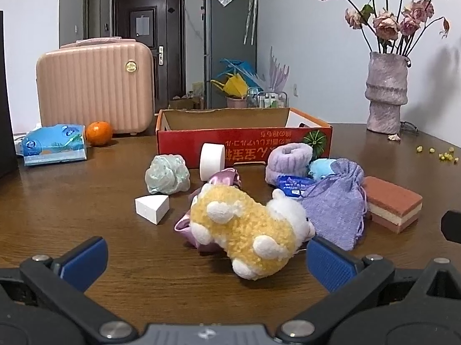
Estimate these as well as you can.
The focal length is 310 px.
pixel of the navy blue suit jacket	Navy blue suit jacket not visible
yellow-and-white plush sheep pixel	<248, 230>
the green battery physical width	Not in view
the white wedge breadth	42 millimetres
